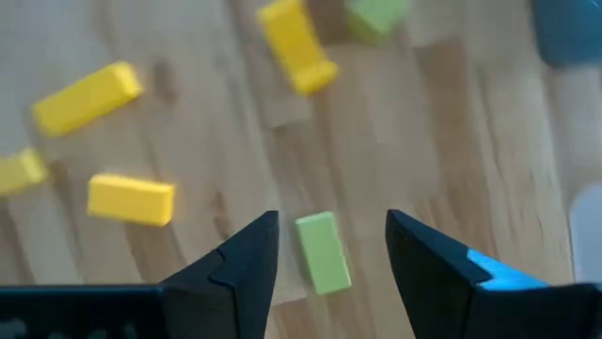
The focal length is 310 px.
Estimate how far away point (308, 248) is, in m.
0.24
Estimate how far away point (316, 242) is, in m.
0.24
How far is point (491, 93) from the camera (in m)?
0.24
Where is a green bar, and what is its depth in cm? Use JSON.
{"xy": [323, 251], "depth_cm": 24.2}
